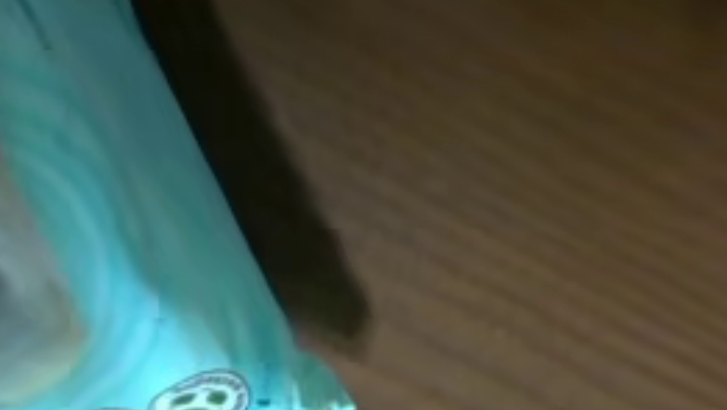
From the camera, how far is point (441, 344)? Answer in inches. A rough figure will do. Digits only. 7
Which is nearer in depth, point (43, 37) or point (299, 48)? point (43, 37)
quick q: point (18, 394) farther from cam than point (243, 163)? no
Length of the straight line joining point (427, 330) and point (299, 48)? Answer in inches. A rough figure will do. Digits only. 2
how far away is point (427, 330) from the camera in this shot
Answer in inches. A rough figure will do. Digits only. 7
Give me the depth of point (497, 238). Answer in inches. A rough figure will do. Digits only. 6
